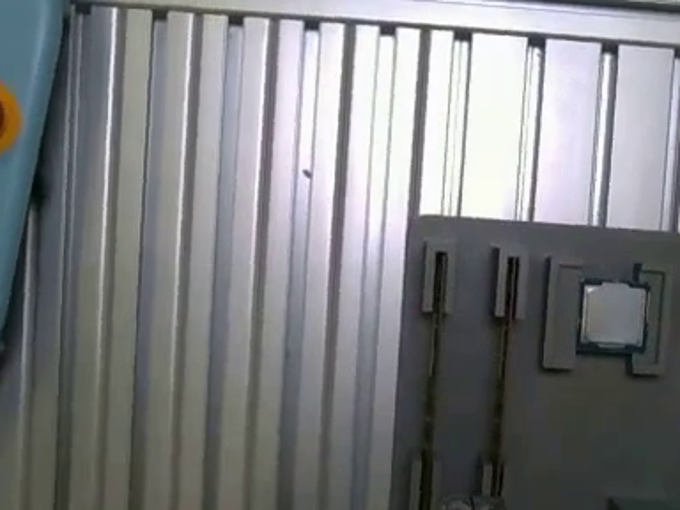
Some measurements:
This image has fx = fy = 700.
Input: Please determine how far apart the square silver processor chip seen at (615, 316) and the grey holder seen at (597, 247) are.
A. 19 mm
B. 38 mm
C. 10 mm
D. 74 mm
Output: B. 38 mm
Input: depth from camera for the square silver processor chip seen at (615, 316)
A. 169 mm
B. 344 mm
C. 701 mm
Output: B. 344 mm
Input: depth of the ribbed metal table seen at (245, 312)
A. 1176 mm
B. 379 mm
C. 667 mm
Output: B. 379 mm
